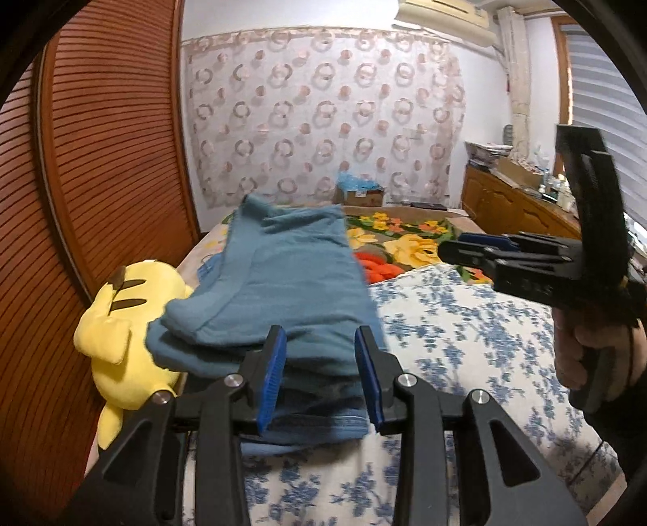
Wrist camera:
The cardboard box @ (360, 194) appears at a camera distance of 1794 millimeters.
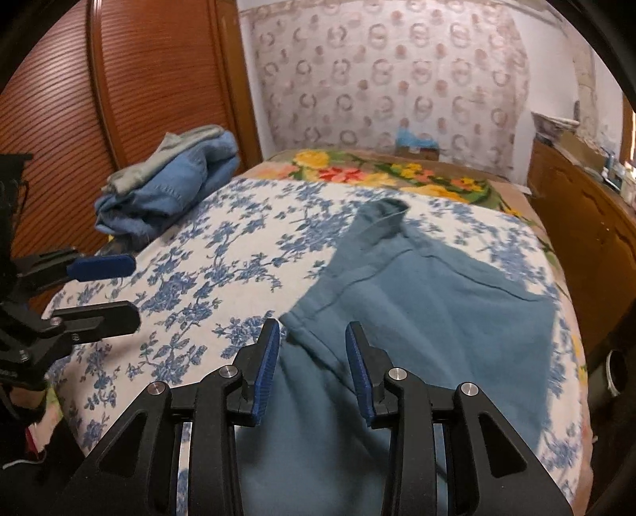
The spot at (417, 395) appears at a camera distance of 64 millimeters.
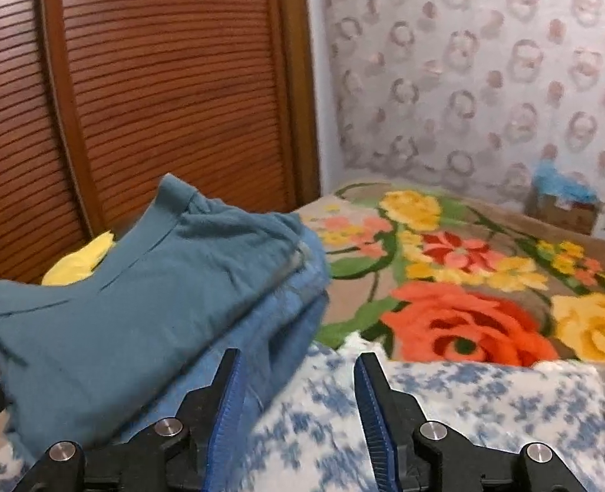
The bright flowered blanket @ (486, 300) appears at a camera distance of 776 millimeters.
